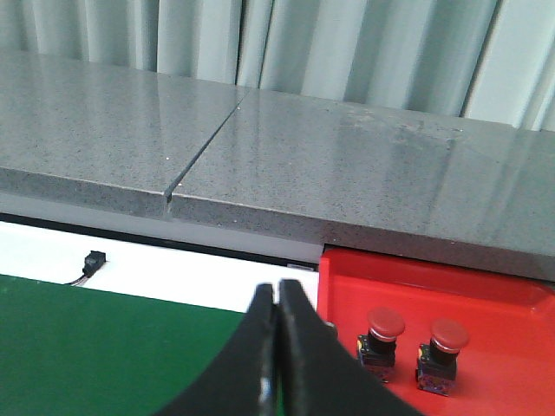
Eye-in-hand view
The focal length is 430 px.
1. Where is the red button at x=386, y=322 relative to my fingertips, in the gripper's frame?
10.6 cm to the right / 19.6 cm down / 26.1 cm forward.
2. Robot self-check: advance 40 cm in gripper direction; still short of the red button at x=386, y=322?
Nope.
